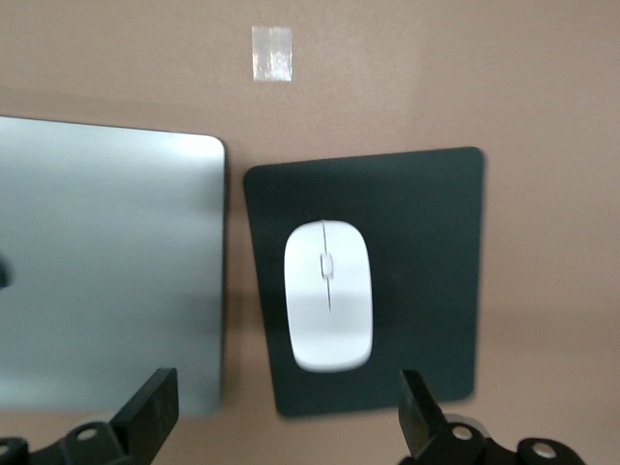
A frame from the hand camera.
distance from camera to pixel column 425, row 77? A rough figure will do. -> 24 centimeters, roughly.
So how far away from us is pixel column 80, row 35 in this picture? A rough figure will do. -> 22 centimeters from the camera.
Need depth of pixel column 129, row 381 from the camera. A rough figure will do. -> The camera is 28 centimeters from pixel column 129, row 381.
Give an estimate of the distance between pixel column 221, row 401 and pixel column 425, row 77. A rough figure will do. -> It's about 28 centimeters.
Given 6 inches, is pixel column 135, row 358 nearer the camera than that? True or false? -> False
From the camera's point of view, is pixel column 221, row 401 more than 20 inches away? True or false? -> False
